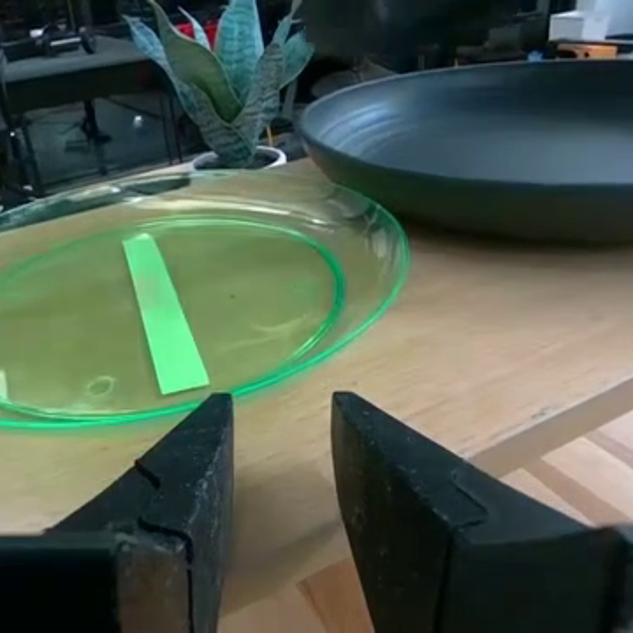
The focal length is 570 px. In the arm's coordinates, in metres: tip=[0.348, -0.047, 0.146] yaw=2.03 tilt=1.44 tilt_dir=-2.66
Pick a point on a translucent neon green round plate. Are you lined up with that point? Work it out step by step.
Translucent neon green round plate: pixel (148, 292)
Spot straight below the gripper: (293, 468)
Error right in the image ≈ -0.042 m
Error up in the image ≈ 0.089 m
Image right, in the arm's axes = (cos(yaw), sin(yaw)) = (cos(2.03), sin(2.03)) = (-0.443, 0.896)
Image up, in the arm's axes = (-sin(yaw), cos(yaw)) = (-0.896, -0.443)
Move = error right × image right + error up × image up = -0.042 × (-0.443, 0.896) + 0.089 × (-0.896, -0.443) = (-0.061, -0.077) m
Goal = tip + move = (0.348, -0.047) + (-0.061, -0.077) = (0.287, -0.124) m
Length of the move = √((-0.061)² + (-0.077)²) = 0.098 m
Lined up (within 0.02 m)? 0.098 ≥ 0.02, so no
